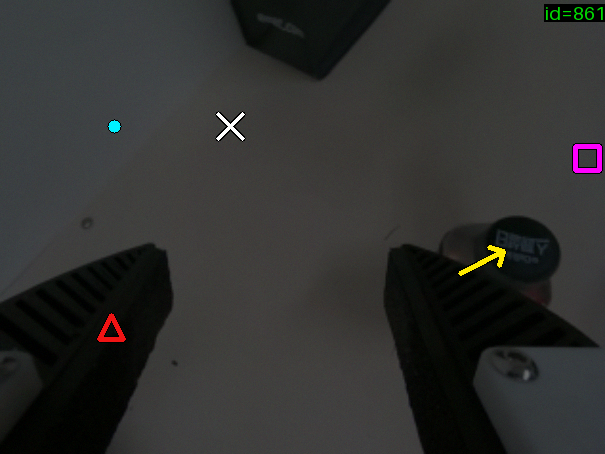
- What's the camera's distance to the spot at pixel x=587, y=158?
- approx. 37.7 centimetres
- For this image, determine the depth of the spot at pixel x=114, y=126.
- approx. 42.4 centimetres
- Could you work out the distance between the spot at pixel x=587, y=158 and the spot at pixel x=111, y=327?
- approx. 45.7 centimetres
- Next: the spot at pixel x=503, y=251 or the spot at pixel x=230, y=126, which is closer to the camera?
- the spot at pixel x=503, y=251
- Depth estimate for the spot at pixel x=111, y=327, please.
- approx. 8.2 centimetres
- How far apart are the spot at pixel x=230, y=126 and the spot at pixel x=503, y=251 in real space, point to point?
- approx. 35.5 centimetres
